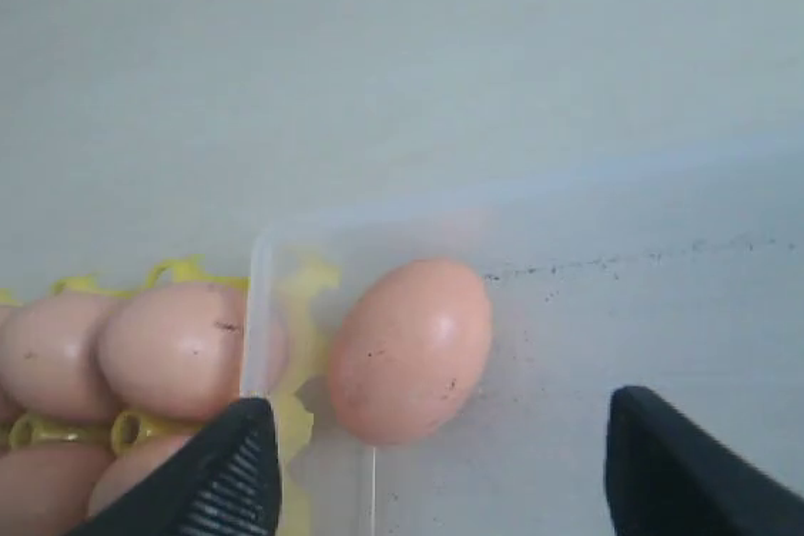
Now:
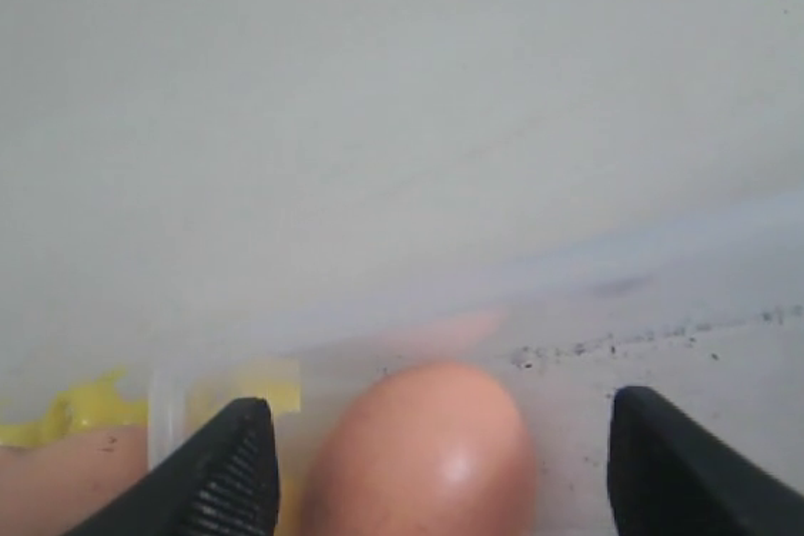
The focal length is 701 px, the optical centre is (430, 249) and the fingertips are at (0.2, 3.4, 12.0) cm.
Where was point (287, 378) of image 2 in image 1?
[332, 263]
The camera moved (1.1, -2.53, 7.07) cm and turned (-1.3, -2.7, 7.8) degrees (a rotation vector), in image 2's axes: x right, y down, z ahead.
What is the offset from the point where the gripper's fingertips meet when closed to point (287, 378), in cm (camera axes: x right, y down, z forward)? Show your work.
In image 1: (332, 263)
Lens distortion: small
With the camera's turn undone = (332, 263) rotated by (1.3, 2.7, -7.8) degrees = (367, 258)
Disparity in y = 258 - 378 = -120 px
Pixels from centre = 258 - 249 = 9 px
Depth = (focal length * move down - pixels from centre * move ahead) / disparity = (701 * (-2.53) - 9 * 7.07) / (-120) = (-1773.53 - 63.63) / (-120) = -1837.16 / (-120) = 15.3 cm
Right of the camera = (x - centre x) * depth / focal length = (287 - 430) * 15.3 / 701 = -3.1 cm
Down from the camera = (y - centre y) * depth / focal length = (378 - 249) * 15.3 / 701 = 2.8 cm
Offset = (right, down, depth) - fingertips = (-3.1, 2.8, 15.3) - (0.2, 3.4, 12.0) = (-3.3, -0.6, 3.3) cm
If I closed now, would that point be between the fingertips? no
